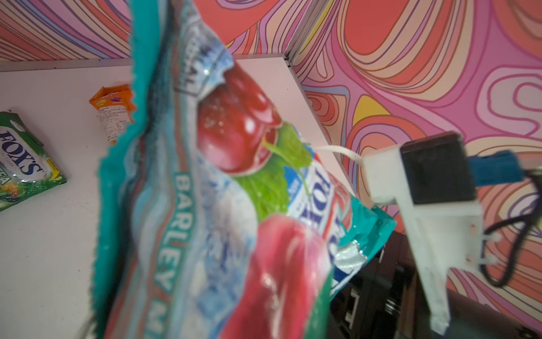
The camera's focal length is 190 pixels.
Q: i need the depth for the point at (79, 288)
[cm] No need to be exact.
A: 29cm.
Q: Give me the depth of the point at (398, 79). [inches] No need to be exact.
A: 19in.
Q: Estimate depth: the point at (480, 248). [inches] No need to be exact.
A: 4in.
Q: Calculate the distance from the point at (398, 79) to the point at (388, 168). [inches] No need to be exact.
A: 19in.
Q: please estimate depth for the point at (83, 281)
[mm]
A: 299mm.
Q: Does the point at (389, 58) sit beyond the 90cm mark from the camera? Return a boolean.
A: False
